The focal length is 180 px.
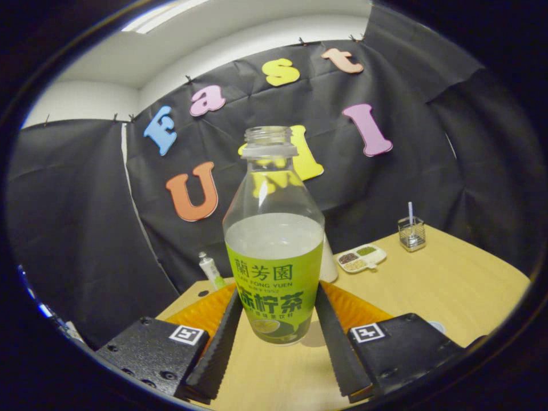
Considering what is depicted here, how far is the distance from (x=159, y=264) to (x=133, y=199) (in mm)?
462

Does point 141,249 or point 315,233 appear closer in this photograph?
point 315,233

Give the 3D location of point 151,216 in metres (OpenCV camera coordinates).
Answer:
(-0.671, 0.062, 0.842)

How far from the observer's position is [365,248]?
0.595 metres

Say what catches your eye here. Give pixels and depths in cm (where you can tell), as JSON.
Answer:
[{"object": "white cylinder", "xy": [330, 265], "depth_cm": 46.7}, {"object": "wooden worktop", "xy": [451, 285]}, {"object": "small tube", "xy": [209, 269], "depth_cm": 60.4}, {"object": "small clear holder", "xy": [412, 233]}, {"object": "orange ribbed mat", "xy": [354, 308], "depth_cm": 8.9}, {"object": "bottle", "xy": [274, 251], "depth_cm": 8.8}]

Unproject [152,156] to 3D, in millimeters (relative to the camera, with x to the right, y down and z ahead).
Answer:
(-699, -327, 844)

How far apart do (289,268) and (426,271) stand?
1.583ft

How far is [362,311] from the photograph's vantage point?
0.271ft

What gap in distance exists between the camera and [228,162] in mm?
797

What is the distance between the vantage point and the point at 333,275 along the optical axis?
46.9 cm

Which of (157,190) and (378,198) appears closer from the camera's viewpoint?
(378,198)

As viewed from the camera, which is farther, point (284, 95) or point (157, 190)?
point (157, 190)

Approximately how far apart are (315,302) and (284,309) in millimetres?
34

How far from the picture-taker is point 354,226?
2.432 ft

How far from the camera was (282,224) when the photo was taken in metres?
0.091

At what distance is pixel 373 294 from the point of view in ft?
1.155

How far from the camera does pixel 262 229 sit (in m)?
0.091

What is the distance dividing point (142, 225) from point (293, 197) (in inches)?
42.65
